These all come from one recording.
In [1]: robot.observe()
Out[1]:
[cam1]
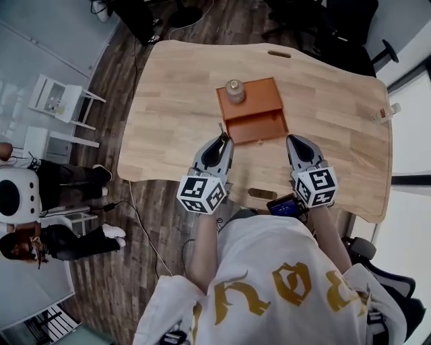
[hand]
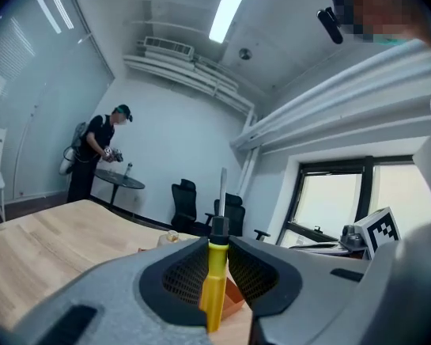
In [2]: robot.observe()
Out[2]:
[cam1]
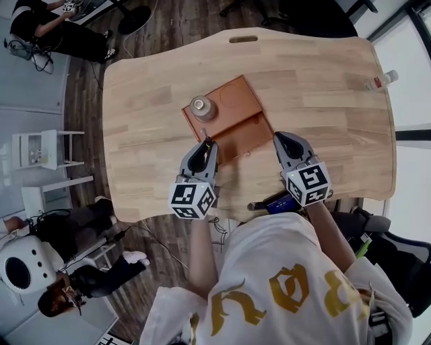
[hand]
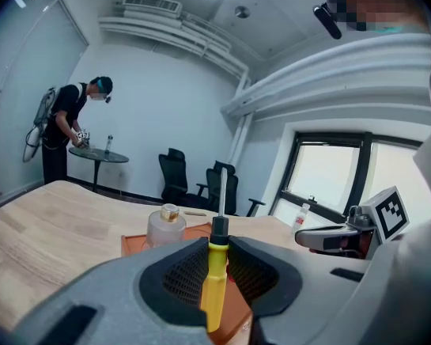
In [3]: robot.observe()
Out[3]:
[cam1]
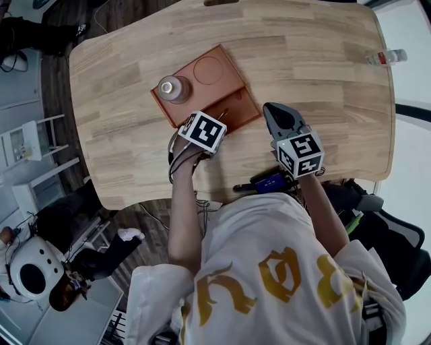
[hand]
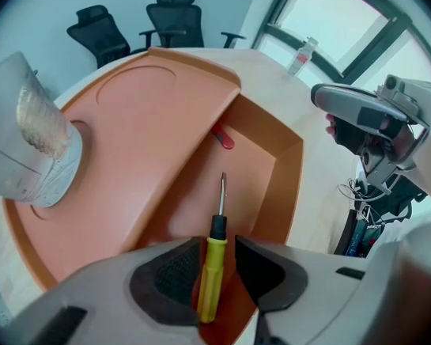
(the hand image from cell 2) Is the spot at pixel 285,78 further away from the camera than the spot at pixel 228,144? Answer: No.
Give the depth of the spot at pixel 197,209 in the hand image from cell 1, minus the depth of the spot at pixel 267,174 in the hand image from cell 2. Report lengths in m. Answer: 0.68
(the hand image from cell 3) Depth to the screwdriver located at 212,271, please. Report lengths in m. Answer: 0.08
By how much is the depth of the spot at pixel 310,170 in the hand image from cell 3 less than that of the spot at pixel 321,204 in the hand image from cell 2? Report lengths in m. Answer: 0.83
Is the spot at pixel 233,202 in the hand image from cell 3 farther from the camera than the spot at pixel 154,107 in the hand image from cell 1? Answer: No.
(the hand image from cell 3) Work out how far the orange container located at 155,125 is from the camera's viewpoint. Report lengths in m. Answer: 0.08
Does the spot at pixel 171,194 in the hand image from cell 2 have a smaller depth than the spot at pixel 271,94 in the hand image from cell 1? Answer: Yes.
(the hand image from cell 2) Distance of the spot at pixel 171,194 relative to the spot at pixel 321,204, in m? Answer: 1.72
